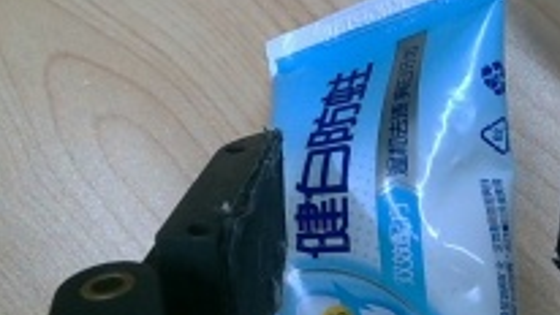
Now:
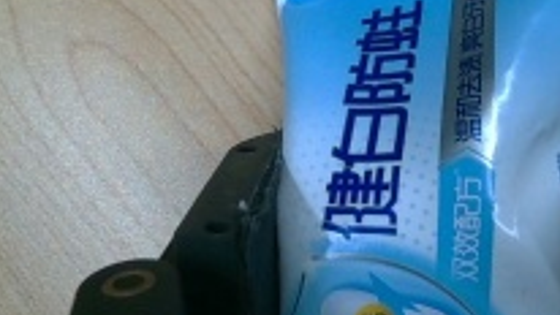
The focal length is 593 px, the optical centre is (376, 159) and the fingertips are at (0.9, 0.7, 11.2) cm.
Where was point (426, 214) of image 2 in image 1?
[369, 233]
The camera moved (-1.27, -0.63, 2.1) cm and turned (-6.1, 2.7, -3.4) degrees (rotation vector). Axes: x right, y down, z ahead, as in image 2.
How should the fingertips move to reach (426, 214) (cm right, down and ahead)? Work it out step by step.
Same point in image 1: (369, 233)
Lens distortion: small
With the camera's turn undone = (369, 233) rotated by (6.1, -2.7, 3.4) degrees = (339, 168)
Shift in x = 339 − 426 = -87 px
Pixels from centre = 339 − 376 = -37 px
Depth = (focal length × move right − pixels from centre × move ahead) ÷ shift = (593 × (-1.27) − (-37) × 2.1) ÷ (-87) = (-753.11 − (-77.7)) ÷ (-87) = -675.41 ÷ (-87) = 7.8 cm
Right of the camera = (x − centre x) × depth ÷ focal length = (426 − 376) × 7.8 ÷ 593 = 0.7 cm
Down from the camera = (y − centre y) × depth ÷ focal length = (214 − 159) × 7.8 ÷ 593 = 0.7 cm
Offset = (right, down, depth) − fingertips = (0.7, 0.7, 7.8) − (0.9, 0.7, 11.2) = (-0.2, 0.0, -3.4) cm
Between the fingers? maybe
